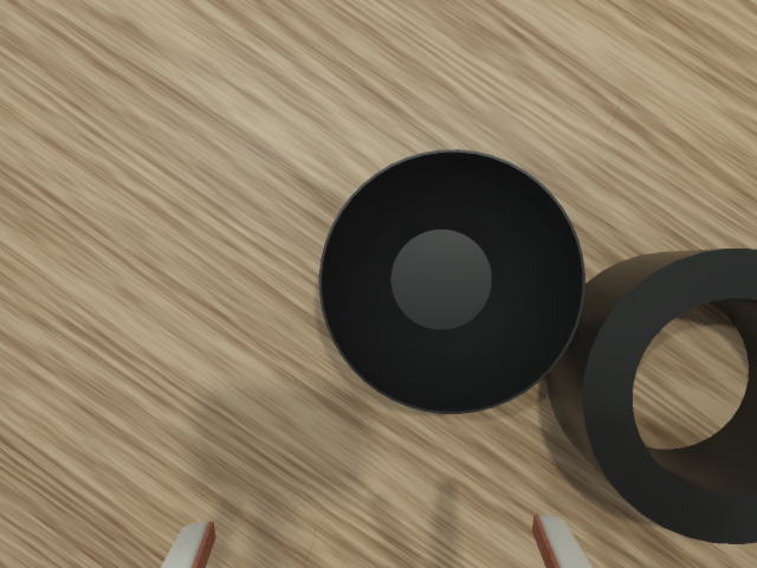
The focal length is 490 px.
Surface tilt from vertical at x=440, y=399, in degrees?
Around 16°.
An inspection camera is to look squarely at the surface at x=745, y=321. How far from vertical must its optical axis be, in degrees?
Around 90°.
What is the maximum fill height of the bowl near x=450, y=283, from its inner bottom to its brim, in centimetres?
Around 4.5 cm.
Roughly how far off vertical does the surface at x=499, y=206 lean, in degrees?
Around 36°.
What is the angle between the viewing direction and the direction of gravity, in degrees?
Around 3°.
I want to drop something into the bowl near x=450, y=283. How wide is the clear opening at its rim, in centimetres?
Around 10.1 cm.
